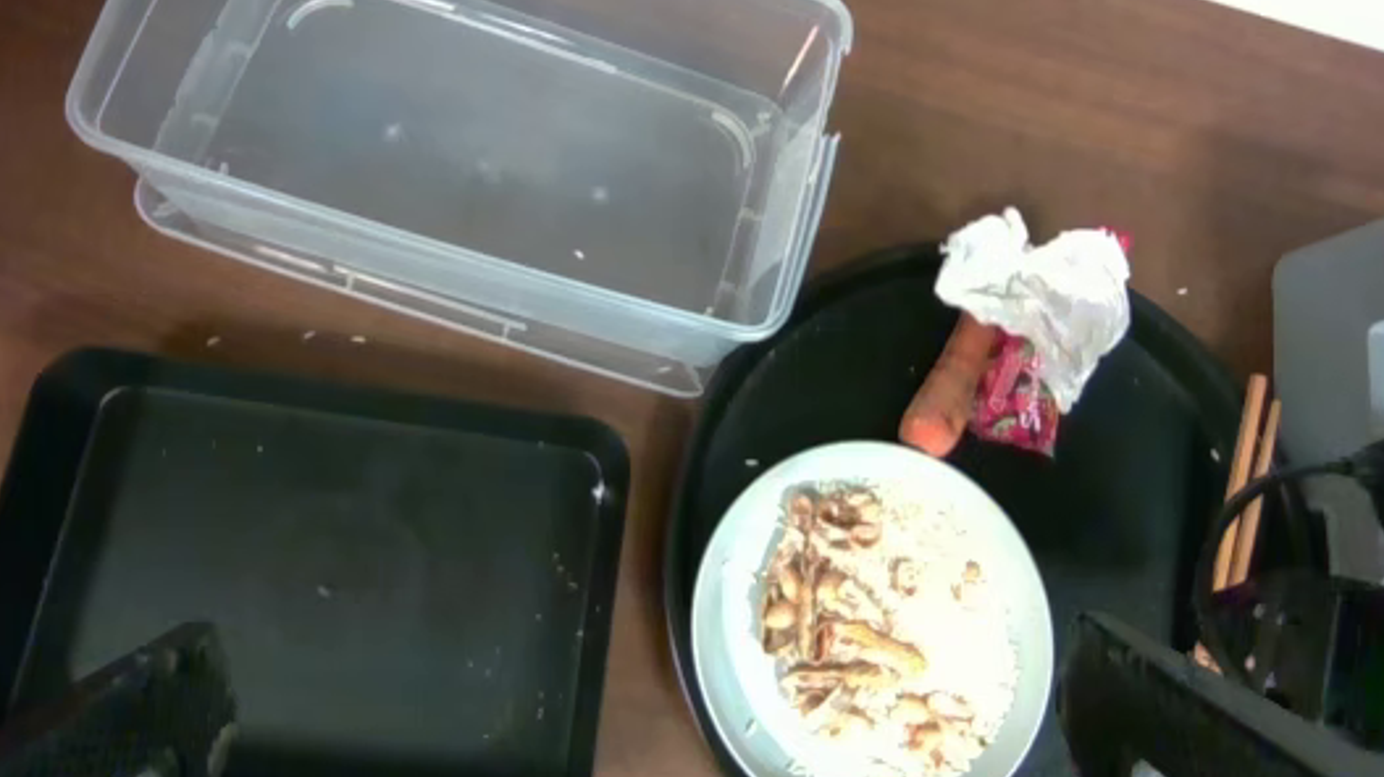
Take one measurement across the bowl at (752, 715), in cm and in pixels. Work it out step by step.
True size ≈ 18.7 cm
Edges: (694, 637), (1051, 637)
Size in the image = 1051 - 694 = 357 px
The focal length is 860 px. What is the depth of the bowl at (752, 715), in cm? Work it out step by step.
Depth = focal length × true size / size in the image = 860 × 18.7 / 357 = 45.0 cm
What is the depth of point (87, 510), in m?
0.399
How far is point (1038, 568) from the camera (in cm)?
46.3
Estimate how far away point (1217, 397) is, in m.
0.494
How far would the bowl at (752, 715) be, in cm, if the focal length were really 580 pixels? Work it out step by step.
Depth = focal length × true size / size in the image = 580 × 18.7 / 357 = 30.4 cm
